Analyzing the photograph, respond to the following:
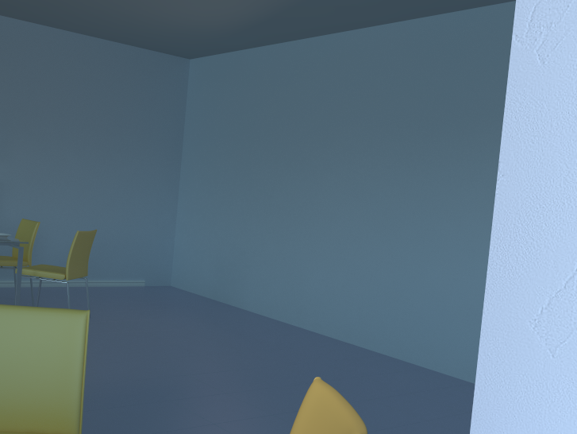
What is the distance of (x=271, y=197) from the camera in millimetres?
6375

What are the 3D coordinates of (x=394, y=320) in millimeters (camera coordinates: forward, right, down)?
(5112, 767, 749)

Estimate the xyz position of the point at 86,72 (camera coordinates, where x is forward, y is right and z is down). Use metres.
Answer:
(6.94, -2.00, -1.43)

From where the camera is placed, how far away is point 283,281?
616cm

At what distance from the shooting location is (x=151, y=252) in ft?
24.8

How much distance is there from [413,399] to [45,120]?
4512mm

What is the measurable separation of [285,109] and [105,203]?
2.20 metres

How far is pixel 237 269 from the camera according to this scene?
22.1ft

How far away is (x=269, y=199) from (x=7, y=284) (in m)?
2.62

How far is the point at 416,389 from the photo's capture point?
13.9ft

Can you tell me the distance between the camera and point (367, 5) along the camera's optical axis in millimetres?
5109

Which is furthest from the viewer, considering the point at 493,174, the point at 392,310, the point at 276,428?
the point at 392,310

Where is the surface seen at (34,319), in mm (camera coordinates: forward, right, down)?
(1897, -697, 282)

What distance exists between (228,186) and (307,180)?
1.21 m

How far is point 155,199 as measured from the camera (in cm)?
756

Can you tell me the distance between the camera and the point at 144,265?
753 cm

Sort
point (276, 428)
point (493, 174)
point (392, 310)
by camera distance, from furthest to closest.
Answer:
point (392, 310) → point (493, 174) → point (276, 428)

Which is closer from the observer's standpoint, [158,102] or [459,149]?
[459,149]

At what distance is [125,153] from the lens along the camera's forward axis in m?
7.27

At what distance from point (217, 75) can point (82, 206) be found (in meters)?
1.91

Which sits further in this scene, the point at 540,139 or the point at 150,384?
the point at 150,384

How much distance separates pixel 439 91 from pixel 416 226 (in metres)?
0.97

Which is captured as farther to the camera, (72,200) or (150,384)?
(72,200)
